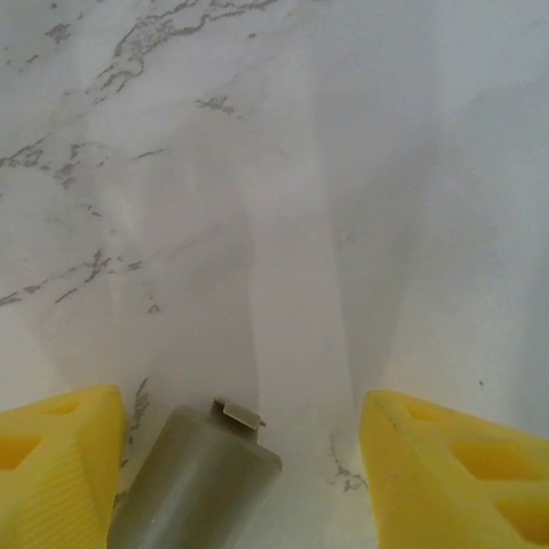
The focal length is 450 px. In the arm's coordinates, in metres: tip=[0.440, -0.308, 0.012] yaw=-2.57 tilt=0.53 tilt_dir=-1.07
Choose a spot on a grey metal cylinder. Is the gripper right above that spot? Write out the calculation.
Grey metal cylinder: at (207, 471)
Going straight down, the gripper lands at: (244, 412)
Gap right in the picture ≈ -0.007 m
Gap up in the picture ≈ -0.006 m
Picture right, in the arm's axes = (cos(yaw), sin(yaw)) = (cos(-2.57), sin(-2.57)) = (-0.841, -0.541)
Picture up, in the arm's axes = (-sin(yaw), cos(yaw)) = (0.541, -0.841)
Move = gap right × picture right + gap up × picture up = -0.007 × (-0.841, -0.541) + (-0.006) × (0.541, -0.841) = (0.003, 0.009) m
New position = tip + move = (0.440, -0.308) + (0.003, 0.009) = (0.443, -0.299) m
Distance to move = √(0.003² + 0.009²) = 0.009 m
Lined up (within 0.02 m)? 0.009 < 0.02, so yes
